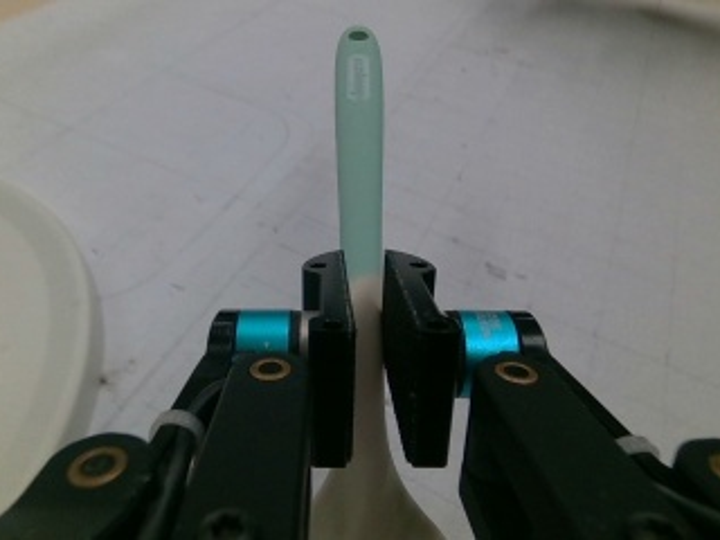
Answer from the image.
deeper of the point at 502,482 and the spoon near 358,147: the spoon near 358,147
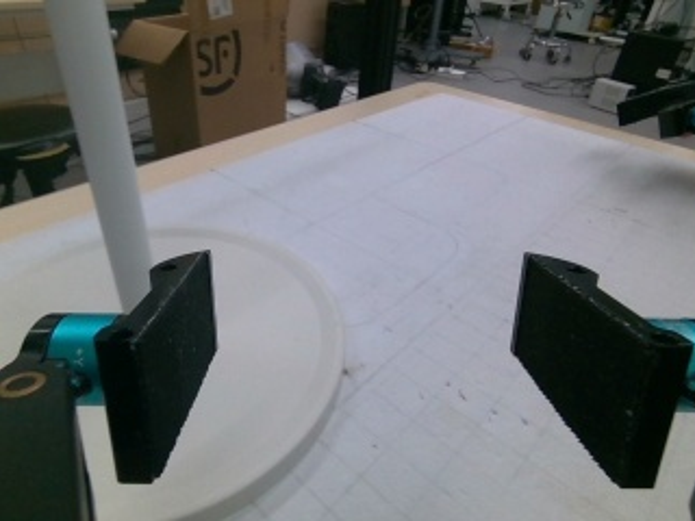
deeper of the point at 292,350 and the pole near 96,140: the point at 292,350
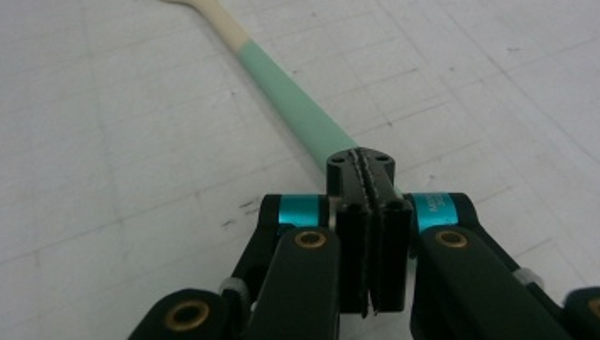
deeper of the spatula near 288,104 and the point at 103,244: the spatula near 288,104
